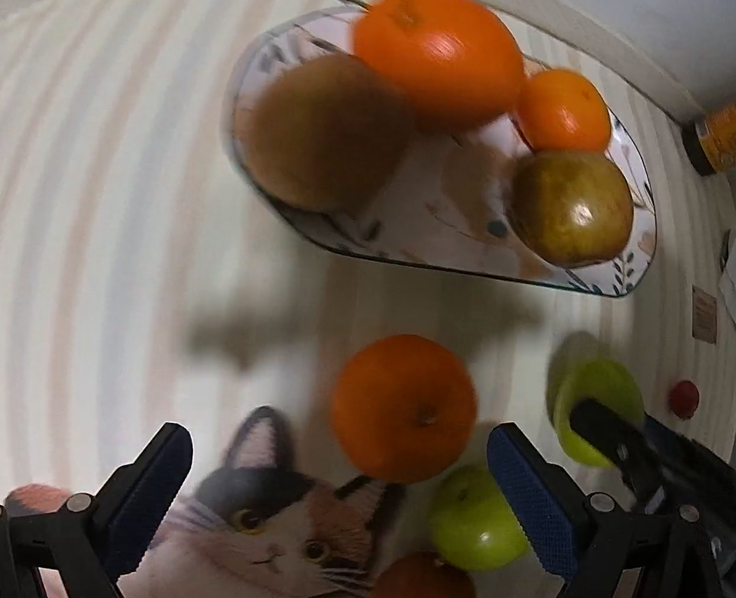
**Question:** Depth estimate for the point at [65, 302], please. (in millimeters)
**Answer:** 139 mm

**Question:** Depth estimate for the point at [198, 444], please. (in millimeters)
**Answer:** 147 mm

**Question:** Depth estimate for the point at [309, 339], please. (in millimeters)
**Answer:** 163 mm

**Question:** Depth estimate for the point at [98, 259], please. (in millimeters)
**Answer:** 145 mm

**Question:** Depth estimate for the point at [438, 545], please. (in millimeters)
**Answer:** 132 mm

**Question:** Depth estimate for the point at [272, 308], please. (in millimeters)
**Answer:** 161 mm

